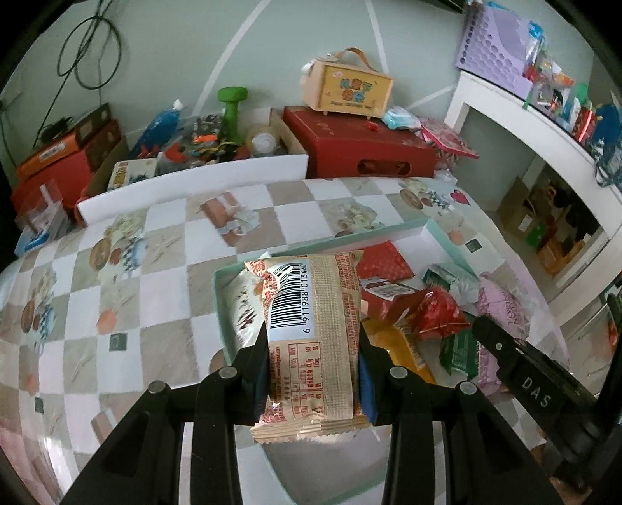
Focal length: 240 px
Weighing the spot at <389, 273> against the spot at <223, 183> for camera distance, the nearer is the spot at <389, 273>.
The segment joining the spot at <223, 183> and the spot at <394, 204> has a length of 0.270 meters.
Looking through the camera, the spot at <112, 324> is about 0.187 meters away.
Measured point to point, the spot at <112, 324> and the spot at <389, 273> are 0.318 meters apart.
